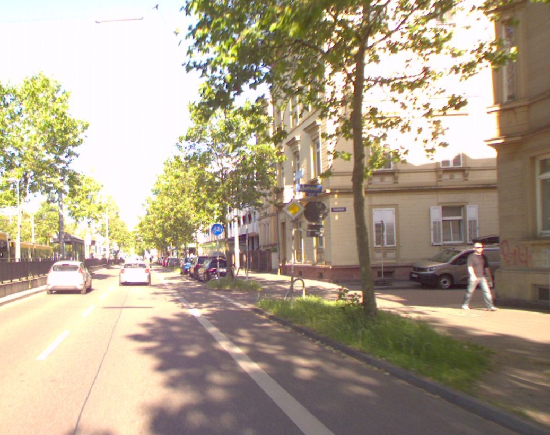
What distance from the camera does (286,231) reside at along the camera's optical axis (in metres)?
35.2

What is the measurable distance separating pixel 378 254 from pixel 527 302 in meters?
13.3

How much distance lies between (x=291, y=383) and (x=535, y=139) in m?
11.0

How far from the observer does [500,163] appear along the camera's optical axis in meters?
16.1

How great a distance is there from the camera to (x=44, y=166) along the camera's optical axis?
24594 millimetres

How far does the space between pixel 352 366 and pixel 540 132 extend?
9.59m

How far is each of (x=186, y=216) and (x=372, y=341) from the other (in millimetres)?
37069

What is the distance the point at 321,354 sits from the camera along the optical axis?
845cm

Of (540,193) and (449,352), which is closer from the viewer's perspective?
(449,352)

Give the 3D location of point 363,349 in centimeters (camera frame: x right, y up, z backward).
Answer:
(124, -200, -839)

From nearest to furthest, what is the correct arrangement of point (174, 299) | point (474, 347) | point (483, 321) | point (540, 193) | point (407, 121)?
1. point (474, 347)
2. point (483, 321)
3. point (407, 121)
4. point (540, 193)
5. point (174, 299)

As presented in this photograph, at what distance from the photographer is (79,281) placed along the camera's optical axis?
19622 millimetres

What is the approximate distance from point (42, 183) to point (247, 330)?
65.3 ft

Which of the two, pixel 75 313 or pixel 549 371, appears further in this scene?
pixel 75 313

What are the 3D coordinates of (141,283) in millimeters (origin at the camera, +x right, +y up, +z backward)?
(-7740, -3675, -28613)

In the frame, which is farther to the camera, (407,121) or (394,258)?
(394,258)

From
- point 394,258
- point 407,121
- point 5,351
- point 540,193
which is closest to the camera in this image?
point 5,351

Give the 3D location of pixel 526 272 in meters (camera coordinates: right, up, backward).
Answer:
(5.96, -1.44, -15.06)

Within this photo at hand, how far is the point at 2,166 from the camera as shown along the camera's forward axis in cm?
2426

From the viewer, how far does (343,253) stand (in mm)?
27669

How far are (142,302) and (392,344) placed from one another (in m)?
10.2

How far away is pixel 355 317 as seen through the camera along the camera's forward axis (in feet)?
34.6

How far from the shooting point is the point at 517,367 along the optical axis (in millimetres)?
7925
